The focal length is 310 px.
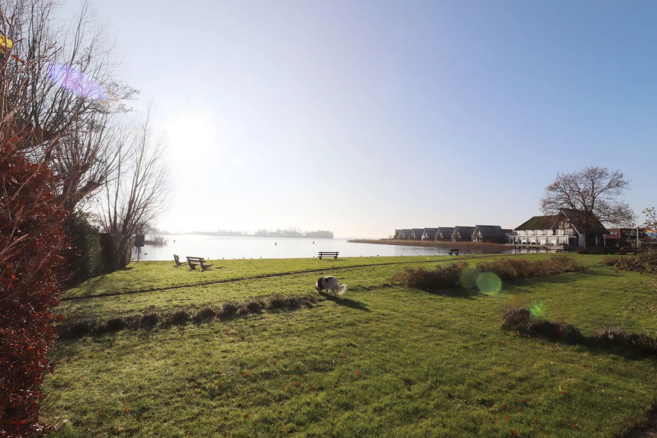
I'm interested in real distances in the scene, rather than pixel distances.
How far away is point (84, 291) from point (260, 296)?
917 centimetres

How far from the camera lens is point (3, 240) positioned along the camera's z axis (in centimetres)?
355

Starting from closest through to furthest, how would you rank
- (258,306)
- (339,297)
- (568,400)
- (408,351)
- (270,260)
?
(568,400)
(408,351)
(258,306)
(339,297)
(270,260)

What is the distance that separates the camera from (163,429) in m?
5.50

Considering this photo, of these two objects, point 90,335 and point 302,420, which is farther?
point 90,335

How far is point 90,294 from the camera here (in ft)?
49.9

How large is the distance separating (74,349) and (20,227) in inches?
246

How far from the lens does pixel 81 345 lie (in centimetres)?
904

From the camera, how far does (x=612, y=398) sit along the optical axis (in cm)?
679

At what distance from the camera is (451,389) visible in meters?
7.05

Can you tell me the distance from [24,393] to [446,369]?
812 cm

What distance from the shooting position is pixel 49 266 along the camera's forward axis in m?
4.89

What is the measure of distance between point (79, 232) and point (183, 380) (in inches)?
640

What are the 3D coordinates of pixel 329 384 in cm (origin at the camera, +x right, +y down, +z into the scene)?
(3, 376, 714)

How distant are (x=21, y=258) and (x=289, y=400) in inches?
203

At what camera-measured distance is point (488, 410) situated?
630cm

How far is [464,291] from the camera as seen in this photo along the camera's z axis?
723 inches

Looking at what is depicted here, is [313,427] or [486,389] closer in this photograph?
[313,427]

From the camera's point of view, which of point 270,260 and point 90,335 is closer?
point 90,335

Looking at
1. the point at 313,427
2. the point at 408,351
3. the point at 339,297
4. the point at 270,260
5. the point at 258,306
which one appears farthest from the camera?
the point at 270,260

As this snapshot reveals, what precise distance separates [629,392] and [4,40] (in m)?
12.5

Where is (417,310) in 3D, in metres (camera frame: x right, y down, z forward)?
(3.91, 4.03, 13.86)

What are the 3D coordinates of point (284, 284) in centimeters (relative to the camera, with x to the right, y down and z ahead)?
(-259, 380, 1831)
